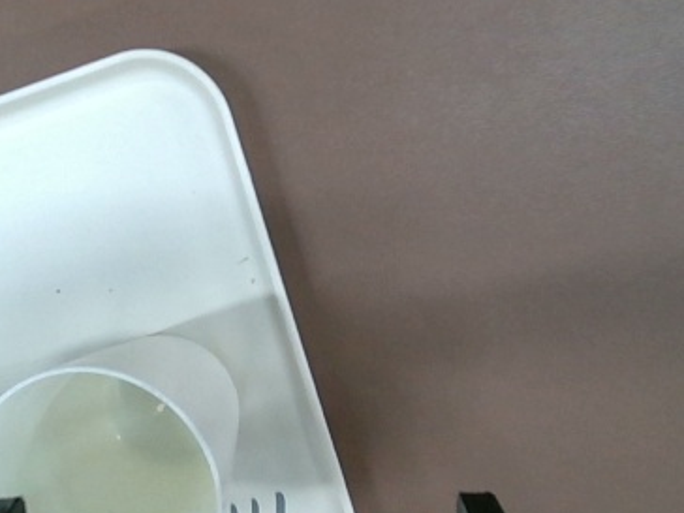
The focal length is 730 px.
would the gripper's fingertips end up beyond the tray near column 74, row 215 after going 6 centimeters forward?
No

Keeping the camera still, which direction would the cup near column 117, row 440 have to move to be centred left-to-right in the image? Answer left or right.
Right

If the gripper heads right from where it is now, is it moving toward the tray near column 74, row 215?
No

If you start at the cup near column 117, row 440 and move toward the tray near column 74, row 215 in the picture, do you go down or up?
Up

